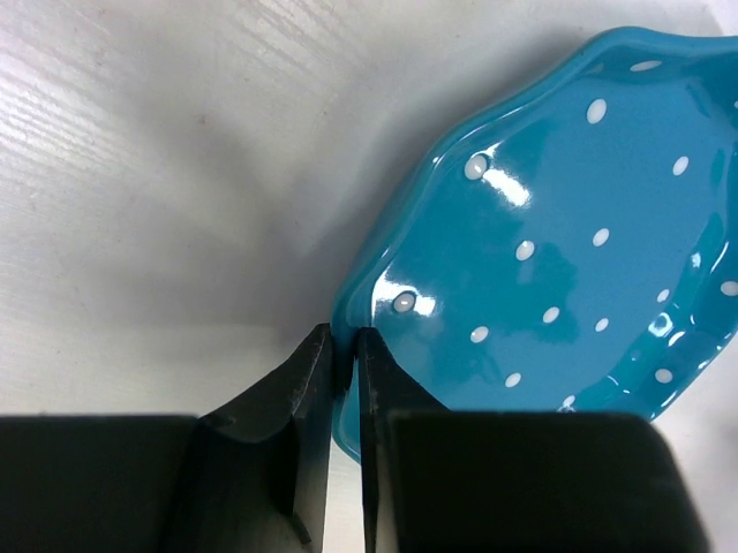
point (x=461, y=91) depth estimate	128 millimeters
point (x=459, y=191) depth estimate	134 millimeters
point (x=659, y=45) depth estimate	121 millimeters
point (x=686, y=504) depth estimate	30 millimeters
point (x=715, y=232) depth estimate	183 millimeters
